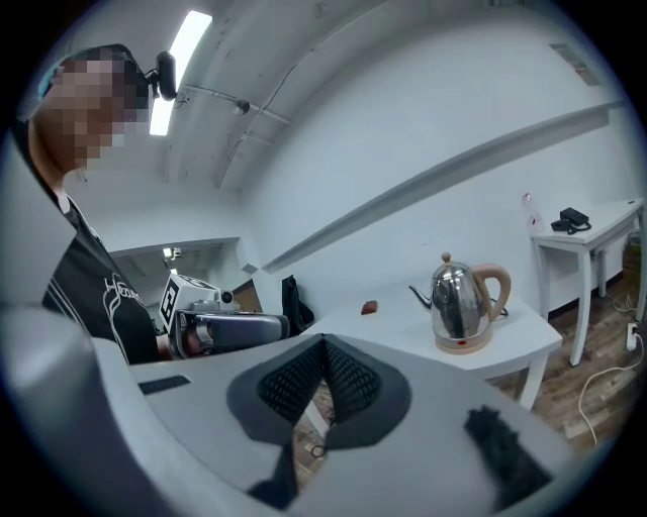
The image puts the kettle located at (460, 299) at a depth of 0.8 feet.
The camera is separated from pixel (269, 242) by 6.9 feet.
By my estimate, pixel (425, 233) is 3.5 feet from the camera.
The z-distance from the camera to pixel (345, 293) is 5.3 feet.
